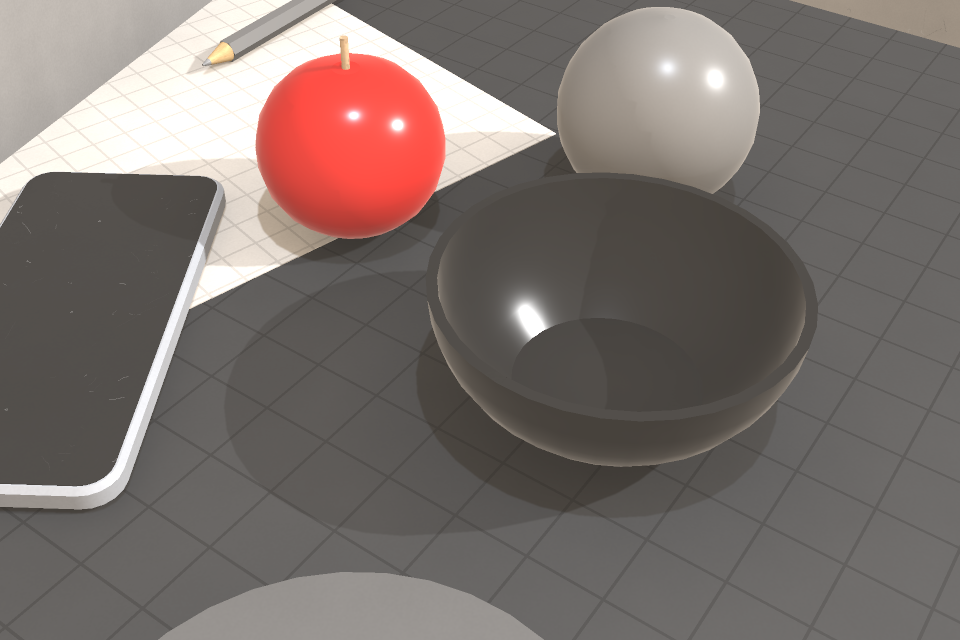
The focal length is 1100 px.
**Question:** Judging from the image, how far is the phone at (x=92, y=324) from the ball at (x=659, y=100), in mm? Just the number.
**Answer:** 181

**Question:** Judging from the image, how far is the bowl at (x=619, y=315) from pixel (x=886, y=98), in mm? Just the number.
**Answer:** 187

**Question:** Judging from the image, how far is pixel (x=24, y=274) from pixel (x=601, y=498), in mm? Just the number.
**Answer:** 188

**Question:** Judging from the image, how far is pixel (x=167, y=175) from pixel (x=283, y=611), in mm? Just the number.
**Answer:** 196

